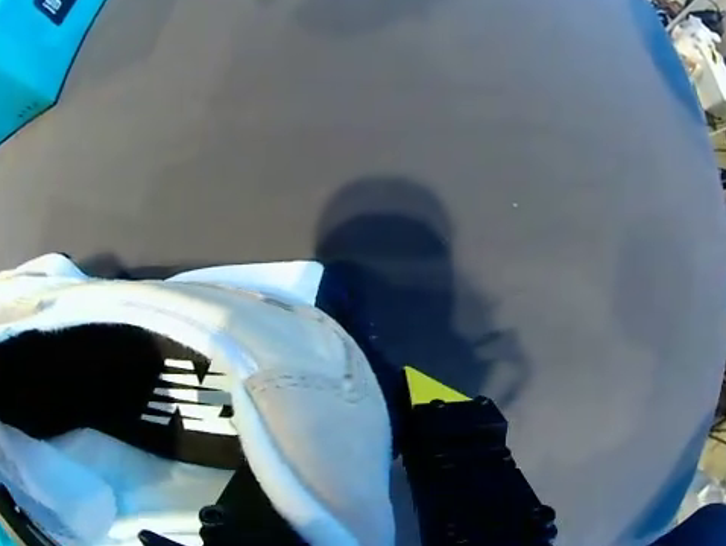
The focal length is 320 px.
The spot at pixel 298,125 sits 0.160 metres from the camera.
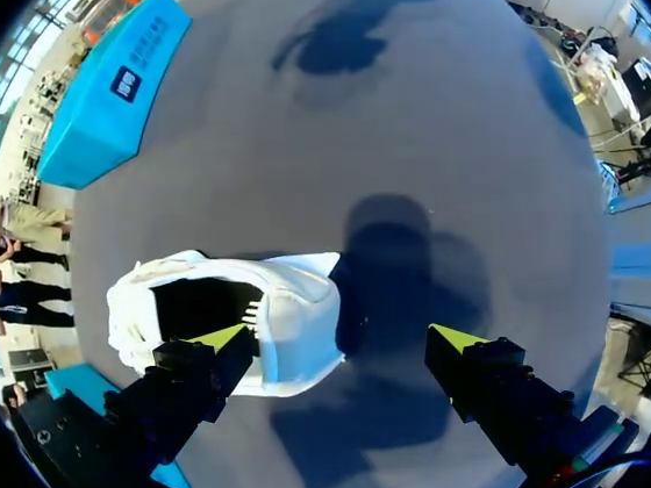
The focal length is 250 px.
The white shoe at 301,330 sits 0.104 metres from the camera.
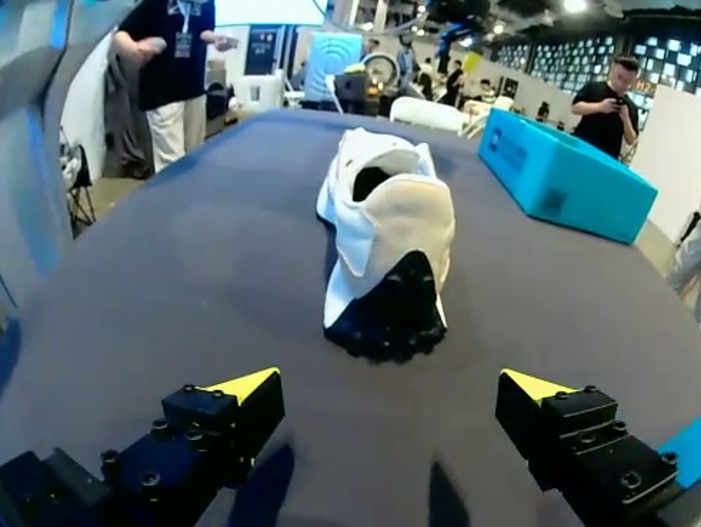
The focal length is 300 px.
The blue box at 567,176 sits 0.378 metres from the camera.
